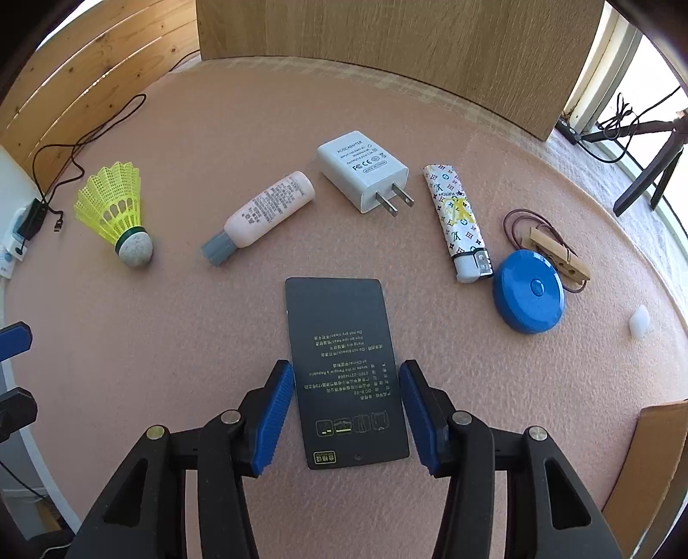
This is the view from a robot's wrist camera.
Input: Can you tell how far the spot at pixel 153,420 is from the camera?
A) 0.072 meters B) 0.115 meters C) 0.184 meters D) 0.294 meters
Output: B
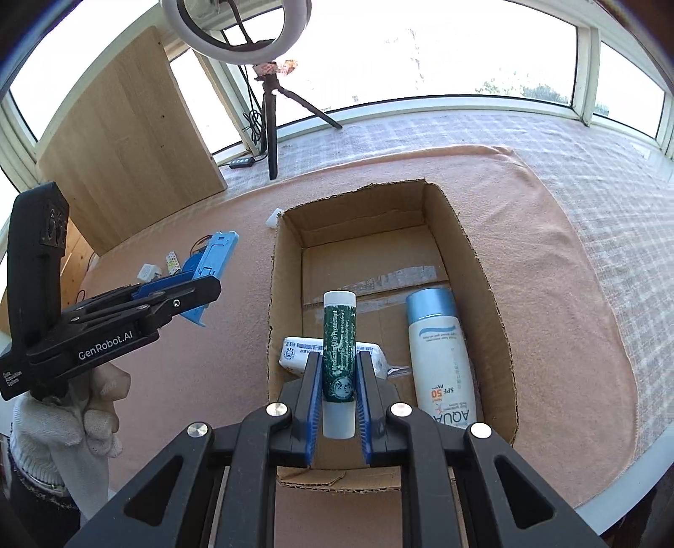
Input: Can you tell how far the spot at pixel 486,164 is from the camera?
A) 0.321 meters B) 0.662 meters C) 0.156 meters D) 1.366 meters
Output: A
